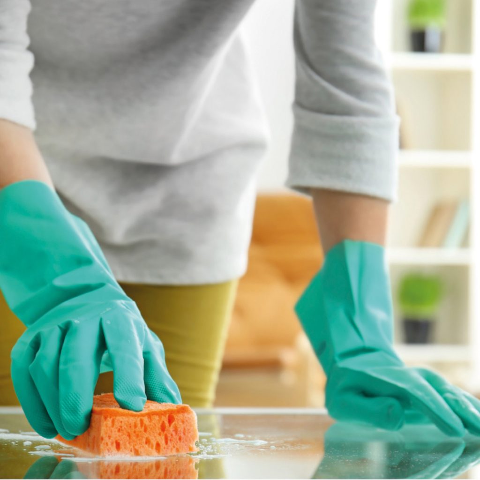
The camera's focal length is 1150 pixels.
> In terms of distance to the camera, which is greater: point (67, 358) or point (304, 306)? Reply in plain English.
Point (304, 306) is the more distant one.
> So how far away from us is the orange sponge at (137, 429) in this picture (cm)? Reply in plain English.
93.7 centimetres.
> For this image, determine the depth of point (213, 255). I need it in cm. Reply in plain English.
Roughly 120.3 centimetres from the viewpoint.
